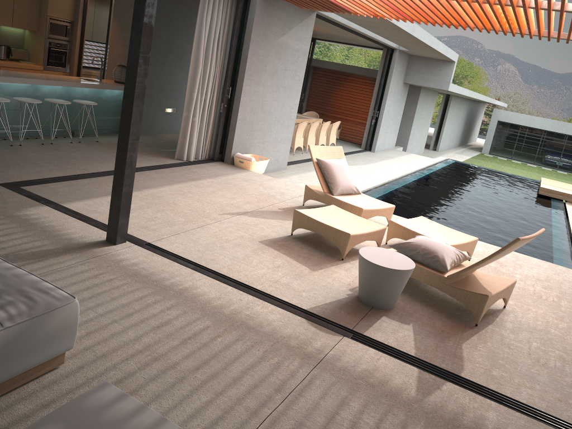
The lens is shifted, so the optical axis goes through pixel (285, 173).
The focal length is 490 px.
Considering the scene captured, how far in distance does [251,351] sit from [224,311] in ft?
1.61

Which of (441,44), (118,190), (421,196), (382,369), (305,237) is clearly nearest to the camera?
(382,369)

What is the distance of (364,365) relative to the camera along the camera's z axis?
10.4ft

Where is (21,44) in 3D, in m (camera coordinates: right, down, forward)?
(-5.20, -2.53, 9.71)

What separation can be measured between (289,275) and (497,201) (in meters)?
8.65

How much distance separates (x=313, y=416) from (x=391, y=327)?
1.37 m

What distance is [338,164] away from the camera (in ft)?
22.0

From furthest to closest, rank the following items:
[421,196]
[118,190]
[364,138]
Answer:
[364,138]
[421,196]
[118,190]

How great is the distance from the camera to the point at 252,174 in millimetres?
8020

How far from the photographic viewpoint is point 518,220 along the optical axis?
992 cm

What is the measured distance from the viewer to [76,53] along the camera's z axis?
32.8 feet

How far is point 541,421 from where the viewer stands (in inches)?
115

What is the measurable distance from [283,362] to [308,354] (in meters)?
0.21

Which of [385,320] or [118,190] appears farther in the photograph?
[118,190]

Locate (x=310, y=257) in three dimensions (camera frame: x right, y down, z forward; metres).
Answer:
(0.24, 0.84, 4.90)

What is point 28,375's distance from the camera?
2425 mm

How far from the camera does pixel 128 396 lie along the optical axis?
2.13 metres

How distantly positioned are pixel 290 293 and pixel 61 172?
11.8 feet

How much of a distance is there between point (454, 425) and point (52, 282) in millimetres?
2738

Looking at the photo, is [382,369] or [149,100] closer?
[382,369]

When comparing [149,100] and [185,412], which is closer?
[185,412]

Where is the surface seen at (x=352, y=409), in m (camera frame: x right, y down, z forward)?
(0.37, 1.30, 2.72)

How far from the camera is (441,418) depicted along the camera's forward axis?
9.15 feet
